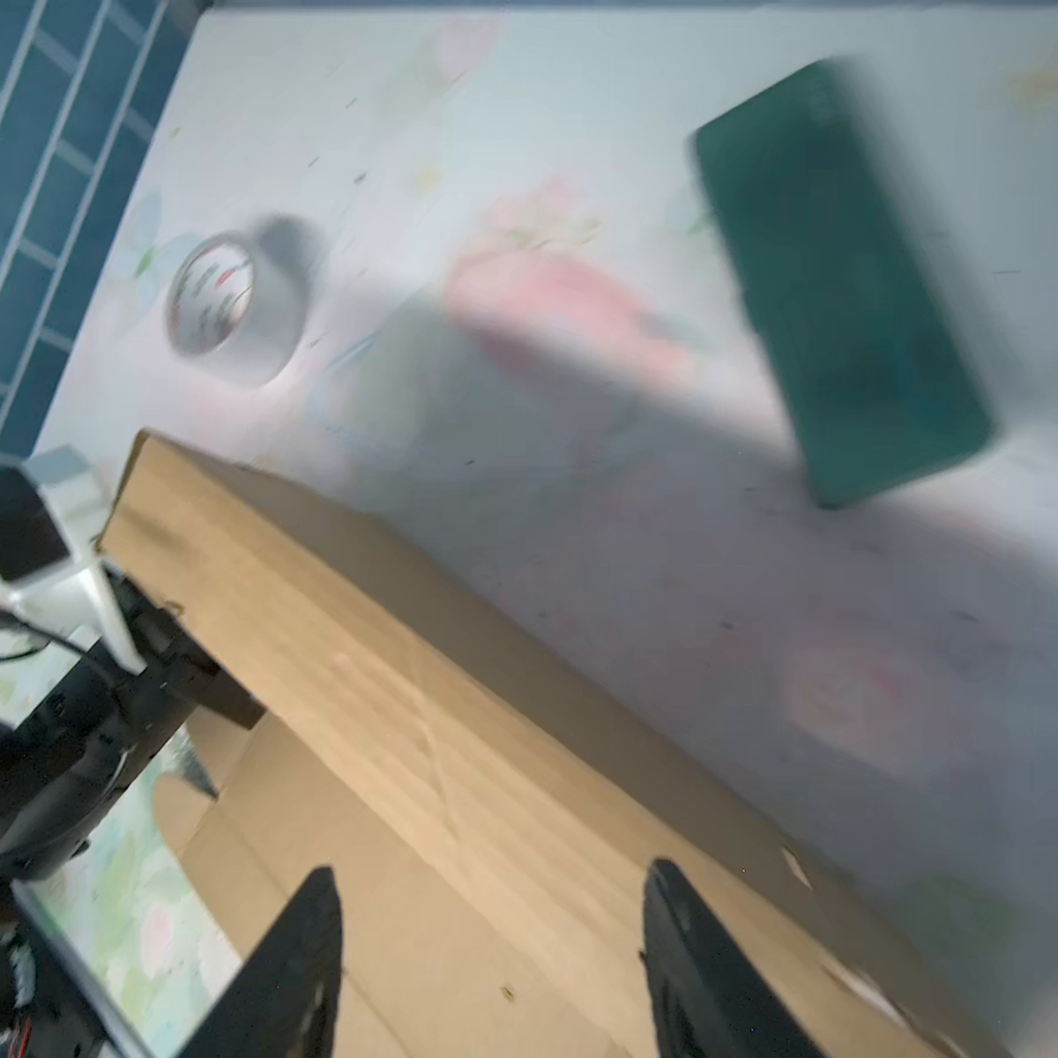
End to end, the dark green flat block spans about 0.198 m.
